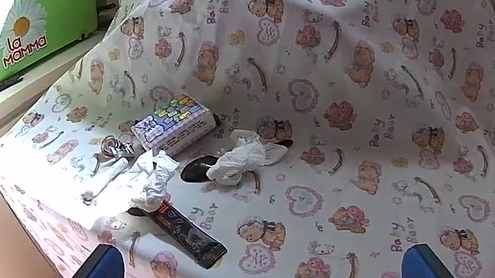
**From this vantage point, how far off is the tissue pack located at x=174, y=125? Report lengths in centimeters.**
about 31.8 centimeters

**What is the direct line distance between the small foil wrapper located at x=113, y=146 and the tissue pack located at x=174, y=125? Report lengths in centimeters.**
about 7.6 centimeters

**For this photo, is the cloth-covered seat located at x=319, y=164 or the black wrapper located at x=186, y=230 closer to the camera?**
the black wrapper

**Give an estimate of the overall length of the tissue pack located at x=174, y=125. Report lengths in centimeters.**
about 7.4 centimeters

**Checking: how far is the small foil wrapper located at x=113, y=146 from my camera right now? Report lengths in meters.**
about 0.328 meters

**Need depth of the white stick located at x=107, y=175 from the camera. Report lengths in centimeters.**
about 30.9 centimeters

